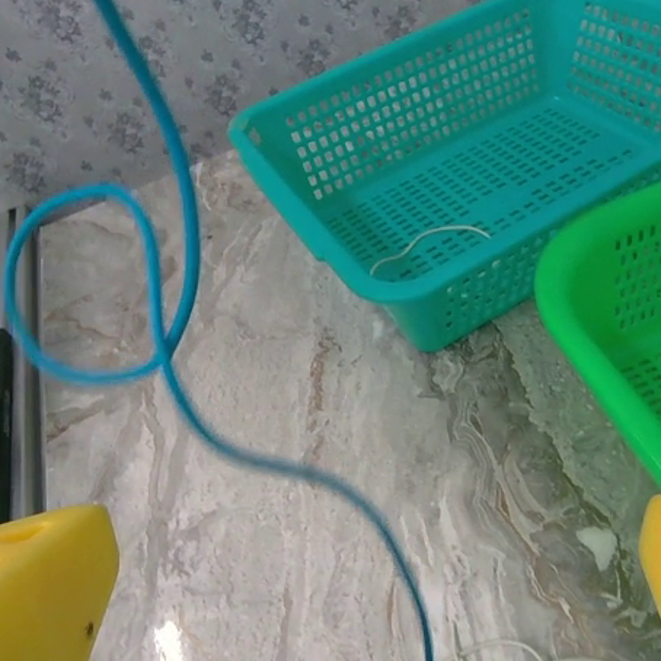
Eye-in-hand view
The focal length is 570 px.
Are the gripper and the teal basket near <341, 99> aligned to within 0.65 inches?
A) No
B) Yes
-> A
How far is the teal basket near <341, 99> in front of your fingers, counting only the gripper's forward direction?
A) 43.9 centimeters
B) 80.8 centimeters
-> A
